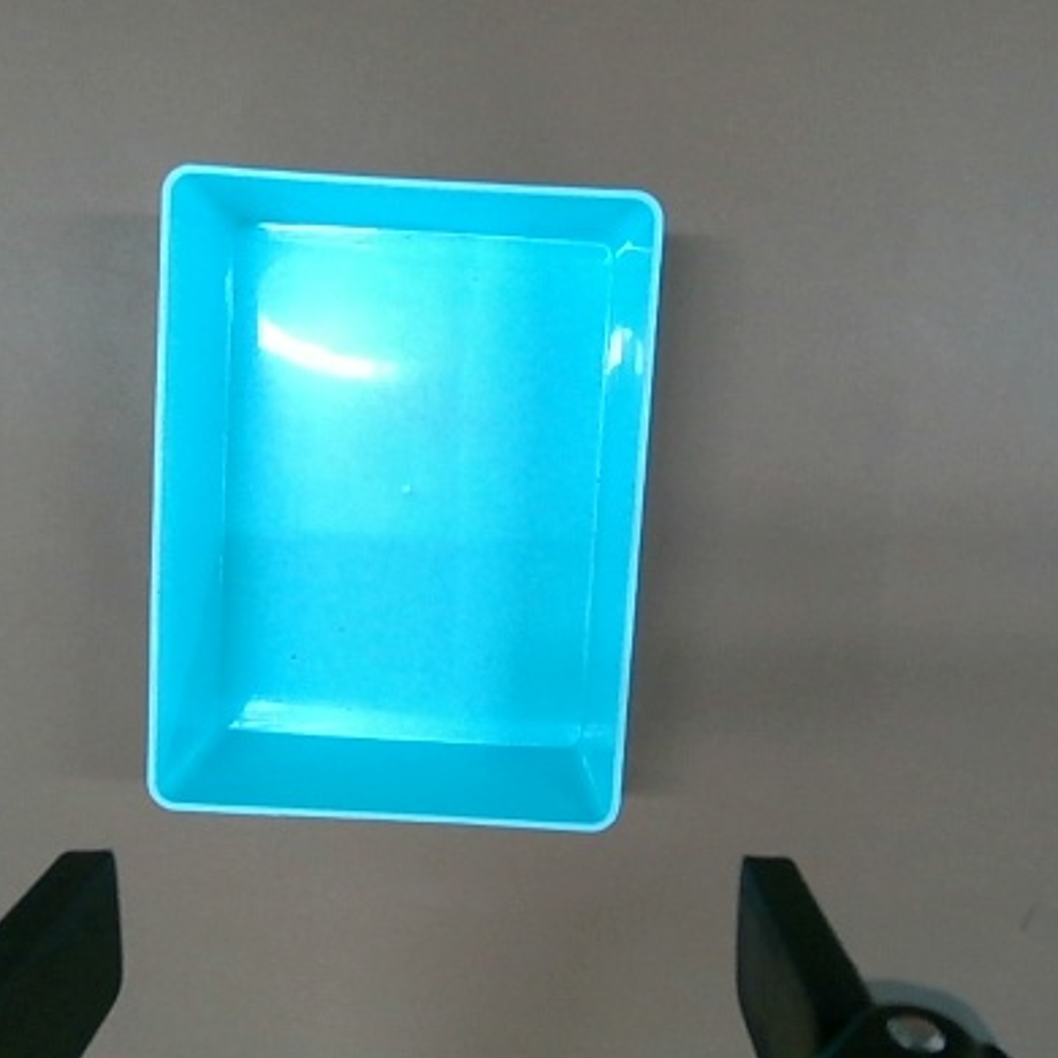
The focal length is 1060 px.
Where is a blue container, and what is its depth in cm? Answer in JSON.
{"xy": [410, 364], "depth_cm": 61.1}
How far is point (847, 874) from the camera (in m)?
0.650
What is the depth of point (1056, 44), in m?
0.598
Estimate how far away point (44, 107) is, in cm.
59.0
